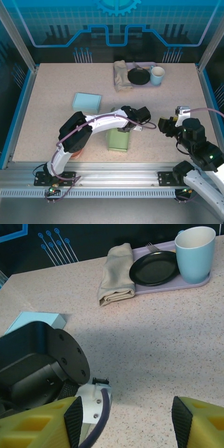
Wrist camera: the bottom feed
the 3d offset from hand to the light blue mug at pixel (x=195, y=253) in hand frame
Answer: Right: 5.6 in, up: 2.5 in and forward: 13.7 in.
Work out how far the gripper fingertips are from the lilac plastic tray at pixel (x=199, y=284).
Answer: 16.7 in.
